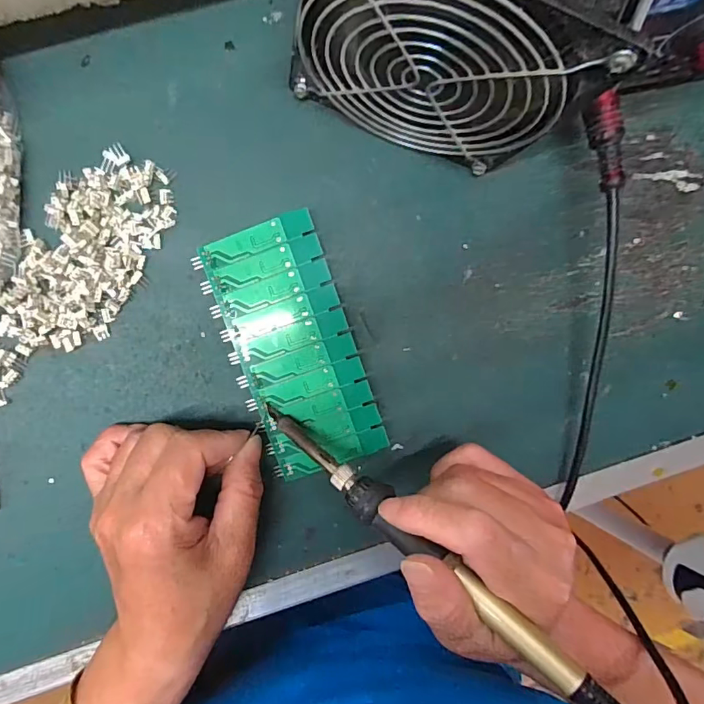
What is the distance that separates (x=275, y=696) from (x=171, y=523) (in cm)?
12.6

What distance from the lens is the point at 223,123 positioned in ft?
0.877

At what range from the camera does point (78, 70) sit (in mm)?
249

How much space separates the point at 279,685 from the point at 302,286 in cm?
22.1

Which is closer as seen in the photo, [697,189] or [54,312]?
[54,312]

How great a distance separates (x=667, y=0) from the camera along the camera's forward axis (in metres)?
0.227

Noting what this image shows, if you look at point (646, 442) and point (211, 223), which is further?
point (646, 442)

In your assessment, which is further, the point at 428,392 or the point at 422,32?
the point at 428,392

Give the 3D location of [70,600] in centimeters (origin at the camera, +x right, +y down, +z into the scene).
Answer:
(-16.7, 14.8, 25.7)

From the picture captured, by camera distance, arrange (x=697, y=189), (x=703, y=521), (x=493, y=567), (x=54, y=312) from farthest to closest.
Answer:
1. (x=703, y=521)
2. (x=697, y=189)
3. (x=54, y=312)
4. (x=493, y=567)

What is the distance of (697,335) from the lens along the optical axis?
1.080 feet

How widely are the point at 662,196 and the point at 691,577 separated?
52.4 centimetres

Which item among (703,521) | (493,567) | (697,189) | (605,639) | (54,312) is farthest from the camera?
(703,521)

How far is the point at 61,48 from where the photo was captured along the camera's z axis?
0.249 meters

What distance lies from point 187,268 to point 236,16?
13.4 cm

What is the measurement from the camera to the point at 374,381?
0.950ft

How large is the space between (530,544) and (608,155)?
19.3 cm

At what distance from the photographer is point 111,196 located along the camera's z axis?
0.815ft

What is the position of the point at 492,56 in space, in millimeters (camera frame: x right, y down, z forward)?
(49, -109, 201)

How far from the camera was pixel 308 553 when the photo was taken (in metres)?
0.284

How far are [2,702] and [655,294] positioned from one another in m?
0.452

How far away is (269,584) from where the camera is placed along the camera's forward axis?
279 mm

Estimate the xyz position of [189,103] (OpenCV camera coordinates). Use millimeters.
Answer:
(-90, -133, 263)
